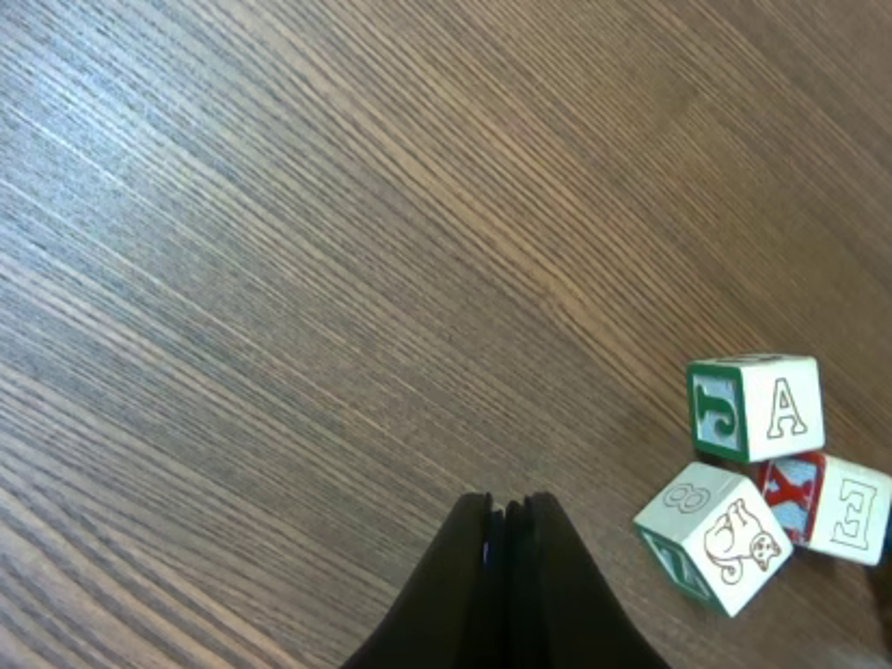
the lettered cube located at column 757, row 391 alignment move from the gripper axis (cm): right by 7.5, then down by 5.3
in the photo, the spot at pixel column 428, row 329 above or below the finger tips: above
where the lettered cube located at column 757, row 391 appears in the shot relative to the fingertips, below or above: above
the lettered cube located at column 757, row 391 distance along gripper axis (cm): 10.8
